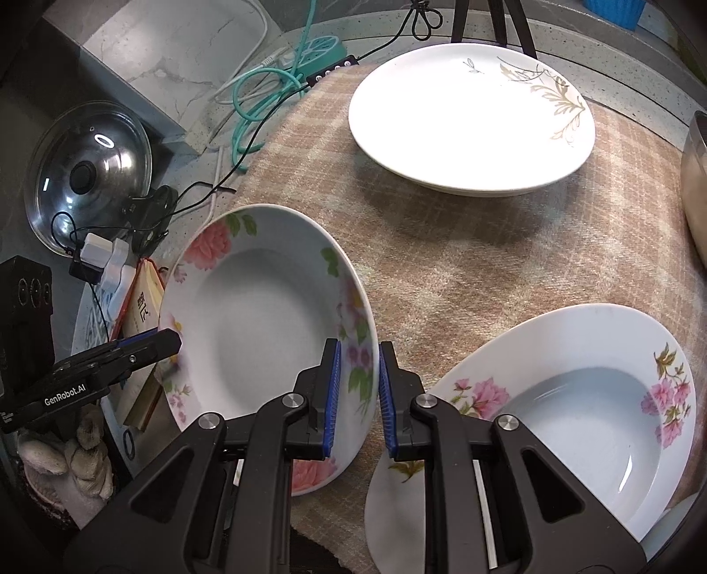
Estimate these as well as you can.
which is nearer, the point at 181,309 or the point at 158,298 point at 181,309
Depth reading at the point at 385,69 (inches)? Just the number. 7.2
What is the distance between the camera and the point at 389,106 (inches)? Just the number. 7.2
